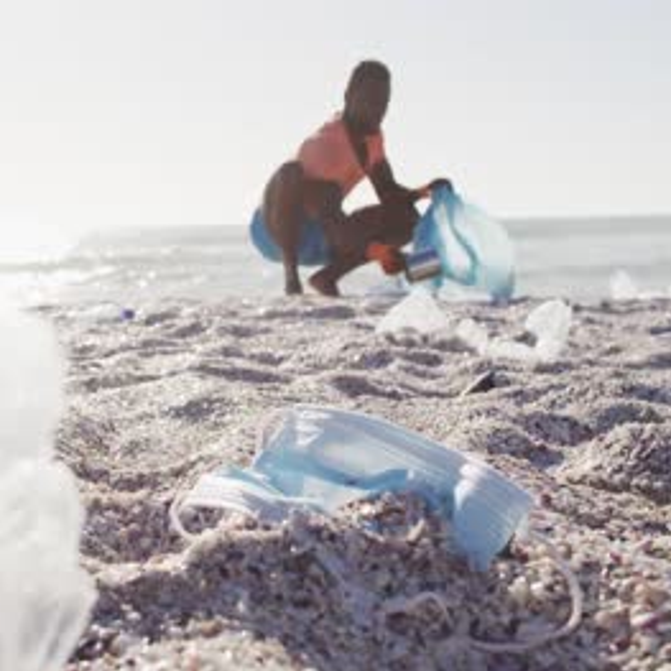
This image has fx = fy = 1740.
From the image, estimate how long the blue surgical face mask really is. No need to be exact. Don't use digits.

one hundred sixty millimetres

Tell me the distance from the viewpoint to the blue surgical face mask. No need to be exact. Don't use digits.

eight hundred fifty millimetres

